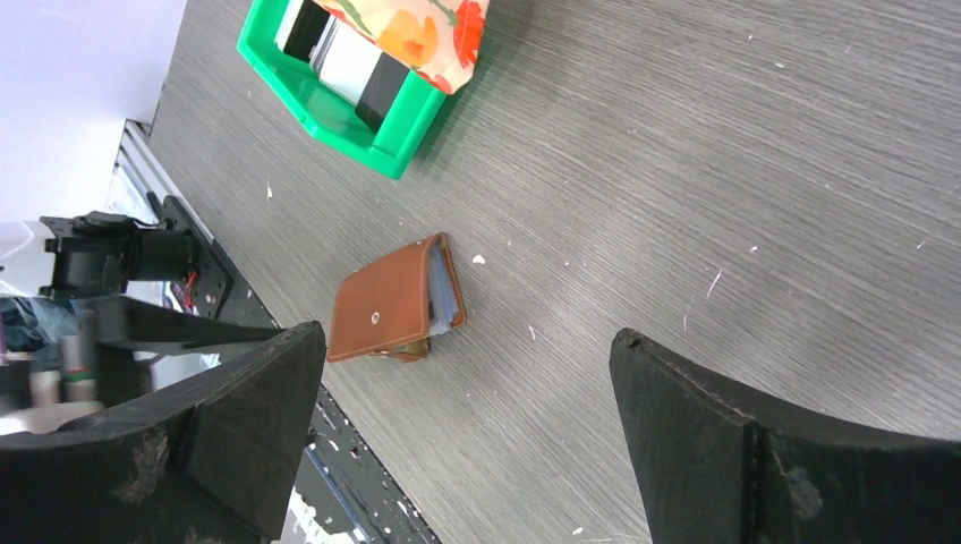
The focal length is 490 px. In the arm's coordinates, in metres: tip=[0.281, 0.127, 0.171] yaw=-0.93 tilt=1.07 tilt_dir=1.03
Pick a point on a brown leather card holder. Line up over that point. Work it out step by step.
Brown leather card holder: at (398, 300)
Going straight down, the gripper lands at: (629, 326)
Error right in the picture: about -0.151 m
Error up in the picture: about 0.017 m
Picture right, in the arm's axes = (cos(yaw), sin(yaw)) = (cos(-0.93), sin(-0.93)) = (0.598, -0.802)
Picture up, in the arm's axes = (-sin(yaw), cos(yaw)) = (0.802, 0.598)
Move = error right * picture right + error up * picture up = -0.151 * (0.598, -0.802) + 0.017 * (0.802, 0.598) = (-0.077, 0.131) m
Goal = tip + move = (0.281, 0.127) + (-0.077, 0.131) = (0.204, 0.258) m
Distance to move = sqrt((-0.077)^2 + 0.131^2) = 0.152 m
Lined up before moving (within 0.02 m)? 0.152 >= 0.02, so no
